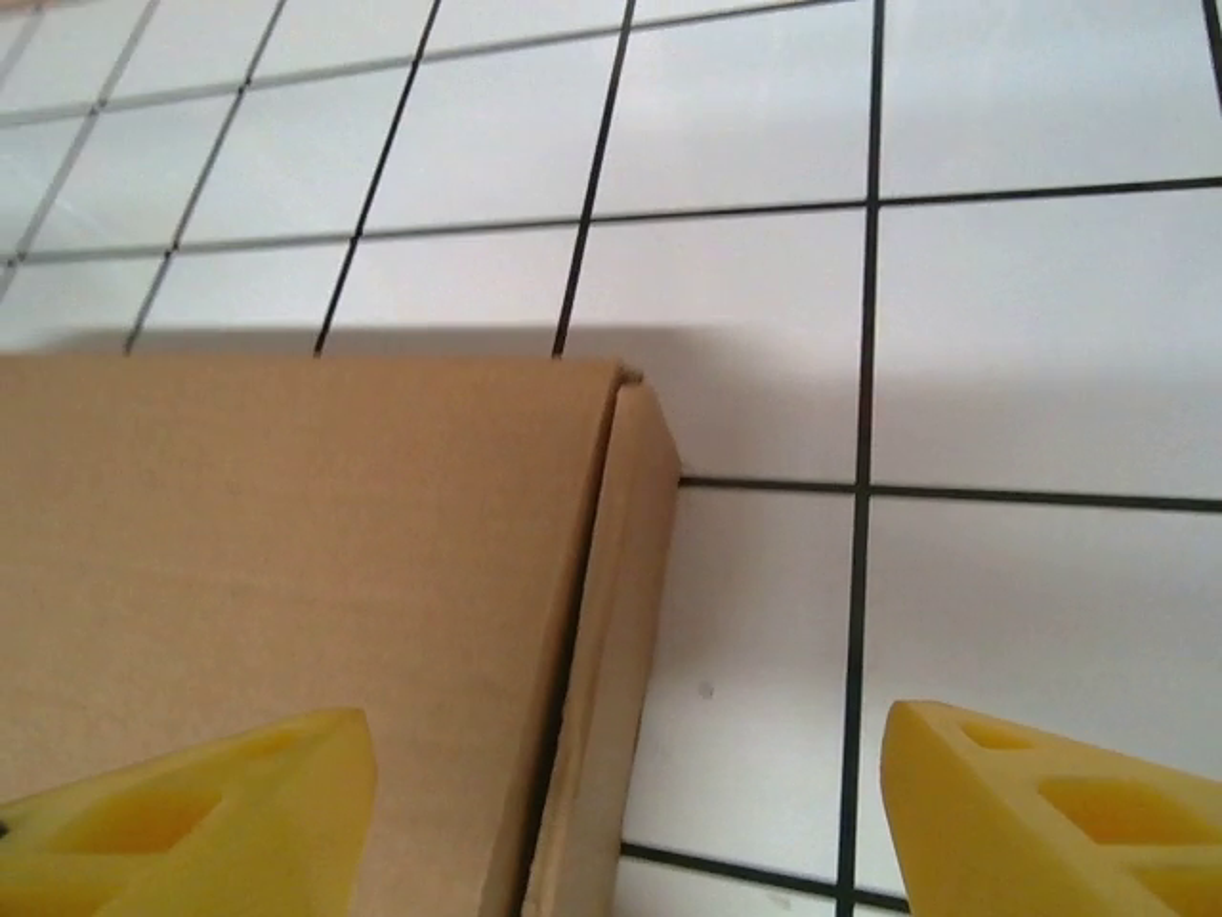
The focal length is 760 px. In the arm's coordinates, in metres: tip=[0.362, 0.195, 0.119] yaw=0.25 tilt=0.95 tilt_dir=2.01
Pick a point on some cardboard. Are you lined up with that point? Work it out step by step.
Cardboard: pixel (249, 543)
Where the gripper would land if it went straight down: (742, 793)
Offset right in the picture ≈ -0.111 m
Offset up in the picture ≈ 0.057 m
Picture right, in the arm's axes = (cos(yaw), sin(yaw)) = (cos(0.25), sin(0.25)) = (0.969, 0.247)
Picture up, in the arm's axes = (-sin(yaw), cos(yaw)) = (-0.247, 0.969)
Move = offset right × picture right + offset up × picture up = -0.111 × (0.969, 0.247) + 0.057 × (-0.247, 0.969) = (-0.122, 0.028) m
Target = tip + move = (0.362, 0.195) + (-0.122, 0.028) = (0.240, 0.223) m
Length of the move = √((-0.122)² + 0.028²) = 0.125 m
Lined up (within 0.02 m)? 0.125 ≥ 0.02, so no
